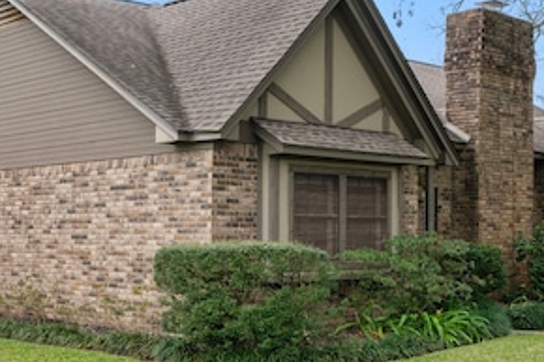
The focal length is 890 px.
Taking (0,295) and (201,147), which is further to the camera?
(0,295)

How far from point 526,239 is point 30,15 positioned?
32.4 ft

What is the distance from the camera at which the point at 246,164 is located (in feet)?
39.3

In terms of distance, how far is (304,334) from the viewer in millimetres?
10321

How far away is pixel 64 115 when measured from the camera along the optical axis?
14.1m

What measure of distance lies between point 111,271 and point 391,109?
5.01 m

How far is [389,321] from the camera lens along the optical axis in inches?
480

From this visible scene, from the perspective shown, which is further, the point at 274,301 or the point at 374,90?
the point at 374,90

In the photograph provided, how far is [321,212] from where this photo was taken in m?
12.8

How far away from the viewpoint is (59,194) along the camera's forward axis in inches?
556

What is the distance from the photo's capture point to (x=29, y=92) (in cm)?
1483

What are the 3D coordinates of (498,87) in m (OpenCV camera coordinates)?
(4.26, -1.77, 16.66)

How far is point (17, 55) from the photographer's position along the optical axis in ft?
49.5

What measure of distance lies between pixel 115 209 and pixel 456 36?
7.59 metres

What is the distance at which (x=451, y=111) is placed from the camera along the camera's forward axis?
16.7 meters

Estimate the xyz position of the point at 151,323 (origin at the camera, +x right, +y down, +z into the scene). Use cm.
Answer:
(-166, 196, 1235)

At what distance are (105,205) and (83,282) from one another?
128cm

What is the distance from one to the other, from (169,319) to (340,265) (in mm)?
3134

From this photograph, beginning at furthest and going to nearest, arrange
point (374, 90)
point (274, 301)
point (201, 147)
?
point (374, 90), point (201, 147), point (274, 301)

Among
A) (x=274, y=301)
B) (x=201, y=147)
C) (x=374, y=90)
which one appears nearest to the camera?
(x=274, y=301)

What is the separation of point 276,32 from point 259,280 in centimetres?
429

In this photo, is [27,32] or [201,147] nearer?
[201,147]

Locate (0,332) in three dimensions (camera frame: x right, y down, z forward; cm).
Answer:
(-399, 224, 1333)
